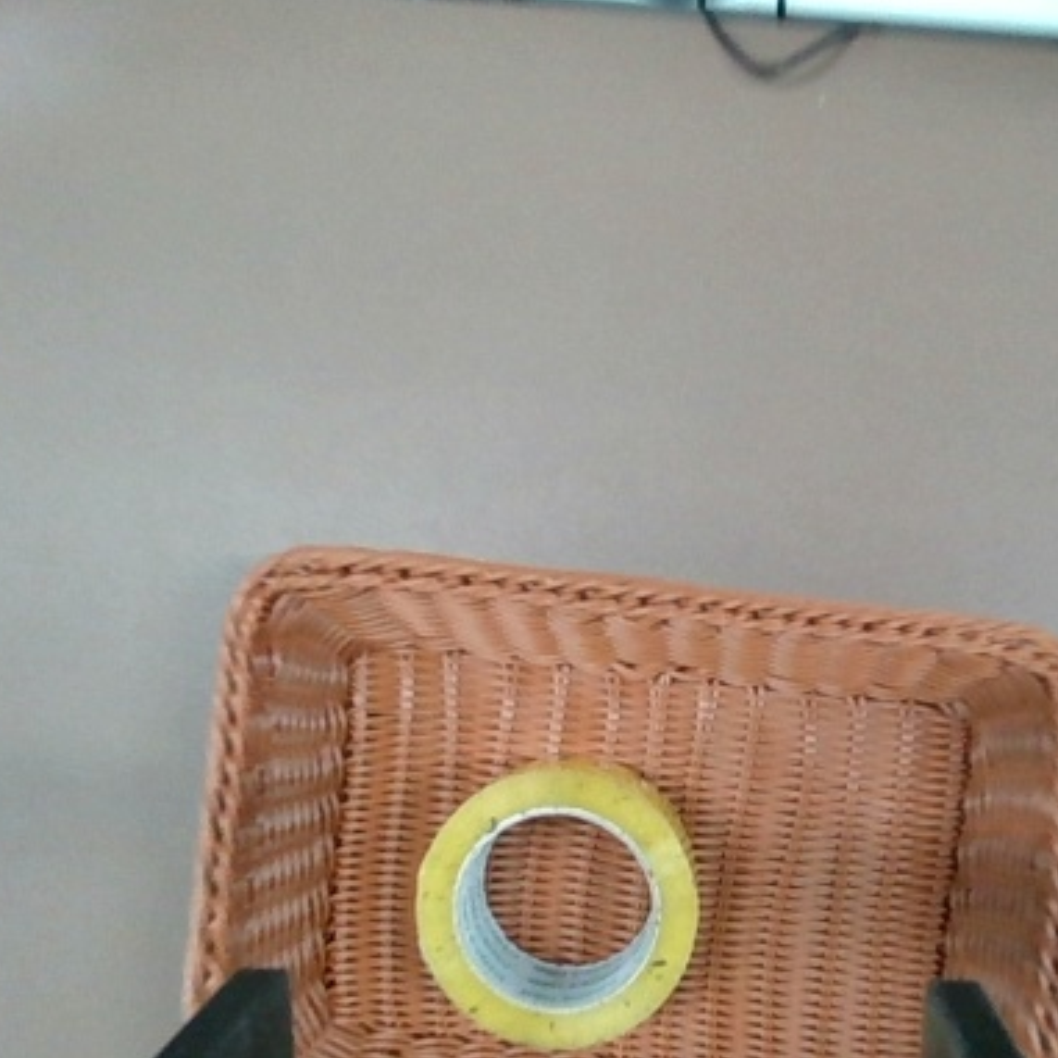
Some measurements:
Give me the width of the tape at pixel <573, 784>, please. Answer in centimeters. Close to 11.5 centimeters.
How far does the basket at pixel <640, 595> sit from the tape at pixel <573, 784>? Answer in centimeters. Just about 8.1 centimeters.
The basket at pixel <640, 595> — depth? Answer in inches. The camera is 16.6 inches from the basket at pixel <640, 595>.
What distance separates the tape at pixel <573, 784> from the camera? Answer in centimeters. I'd say 43.4 centimeters.
